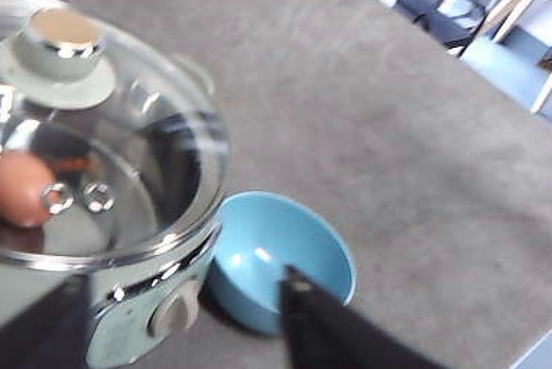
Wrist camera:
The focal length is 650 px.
A gripper heading camera-right to come level with the egg at (x=18, y=177) halts here. Which error is this, stopped short or overshot?
overshot

If a reach ended at the round knob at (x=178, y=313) instead of the egg at (x=18, y=177), which way must the arm go to fix it, right or left?
left

Which side of the round knob would you tap to send it toward the middle of the picture, right or left?
left

